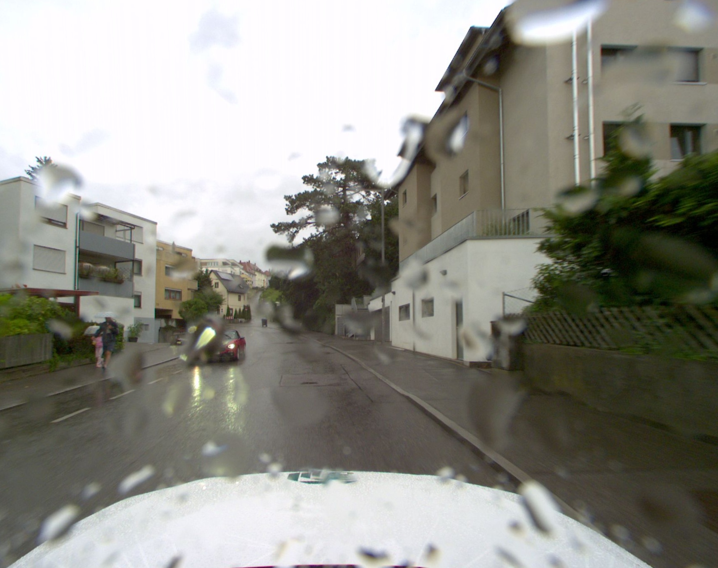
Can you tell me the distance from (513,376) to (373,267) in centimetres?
3264

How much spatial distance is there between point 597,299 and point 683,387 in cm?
175

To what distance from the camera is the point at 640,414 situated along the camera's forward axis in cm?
552

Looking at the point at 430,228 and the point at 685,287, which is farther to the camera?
the point at 430,228

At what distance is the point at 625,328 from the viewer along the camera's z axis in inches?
232

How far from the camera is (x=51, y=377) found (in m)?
10.1

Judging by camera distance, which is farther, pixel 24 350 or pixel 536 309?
pixel 24 350

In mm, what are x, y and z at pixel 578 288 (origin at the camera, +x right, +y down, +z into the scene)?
(3325, 96, 6729)

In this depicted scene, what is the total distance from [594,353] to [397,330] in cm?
1458

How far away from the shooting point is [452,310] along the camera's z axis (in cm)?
1396

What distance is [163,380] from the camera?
10.2m

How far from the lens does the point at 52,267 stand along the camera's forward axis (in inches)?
878

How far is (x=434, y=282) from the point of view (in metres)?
15.6

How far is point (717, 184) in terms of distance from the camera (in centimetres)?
488

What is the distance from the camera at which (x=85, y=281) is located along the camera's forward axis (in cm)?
2421

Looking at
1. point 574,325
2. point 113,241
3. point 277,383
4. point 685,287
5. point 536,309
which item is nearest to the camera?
point 685,287

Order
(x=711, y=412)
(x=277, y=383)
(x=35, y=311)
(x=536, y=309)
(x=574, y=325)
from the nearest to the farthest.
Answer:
(x=711, y=412)
(x=574, y=325)
(x=536, y=309)
(x=277, y=383)
(x=35, y=311)

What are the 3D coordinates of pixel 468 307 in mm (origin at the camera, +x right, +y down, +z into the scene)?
(3182, 743, 12589)

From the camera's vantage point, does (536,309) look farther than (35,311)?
No

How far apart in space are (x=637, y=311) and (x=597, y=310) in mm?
749

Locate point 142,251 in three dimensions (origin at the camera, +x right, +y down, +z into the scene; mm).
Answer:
(-18742, -2807, 33512)

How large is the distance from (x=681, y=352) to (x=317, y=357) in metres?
13.2

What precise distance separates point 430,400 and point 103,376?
367 inches
